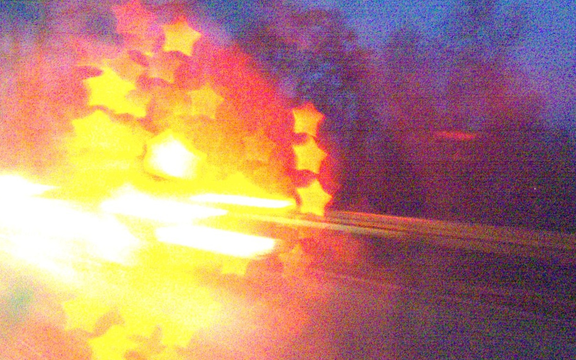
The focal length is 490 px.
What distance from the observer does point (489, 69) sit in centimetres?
4225

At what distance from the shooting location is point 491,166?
128 ft

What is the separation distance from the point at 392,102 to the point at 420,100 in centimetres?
399

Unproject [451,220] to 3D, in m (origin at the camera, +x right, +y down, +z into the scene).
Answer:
(2.02, 0.48, 5.92)

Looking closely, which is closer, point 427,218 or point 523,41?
point 427,218

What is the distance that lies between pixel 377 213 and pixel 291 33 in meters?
4.71

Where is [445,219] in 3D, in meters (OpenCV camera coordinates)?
(1.96, 0.48, 5.96)

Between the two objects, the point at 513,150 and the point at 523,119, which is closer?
the point at 513,150

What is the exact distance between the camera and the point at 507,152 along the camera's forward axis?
127ft

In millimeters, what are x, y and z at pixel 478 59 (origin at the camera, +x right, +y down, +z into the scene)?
(16106, -9889, 39624)

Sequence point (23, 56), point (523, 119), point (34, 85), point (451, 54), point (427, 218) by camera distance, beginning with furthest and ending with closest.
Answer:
1. point (451, 54)
2. point (523, 119)
3. point (34, 85)
4. point (23, 56)
5. point (427, 218)

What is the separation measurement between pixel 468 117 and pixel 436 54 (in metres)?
9.44

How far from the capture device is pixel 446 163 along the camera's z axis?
45045 millimetres

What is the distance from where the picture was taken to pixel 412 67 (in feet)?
154

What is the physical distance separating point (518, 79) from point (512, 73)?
2.40m

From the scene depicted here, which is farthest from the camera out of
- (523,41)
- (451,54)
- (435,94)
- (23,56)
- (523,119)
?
(451,54)

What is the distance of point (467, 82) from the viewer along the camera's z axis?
4308 centimetres

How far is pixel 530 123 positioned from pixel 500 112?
4.39m

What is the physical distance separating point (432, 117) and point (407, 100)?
10.4 ft

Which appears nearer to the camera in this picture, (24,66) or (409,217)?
(409,217)

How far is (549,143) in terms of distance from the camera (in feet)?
189

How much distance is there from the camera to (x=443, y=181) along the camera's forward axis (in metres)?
44.9

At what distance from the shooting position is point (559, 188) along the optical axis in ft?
174
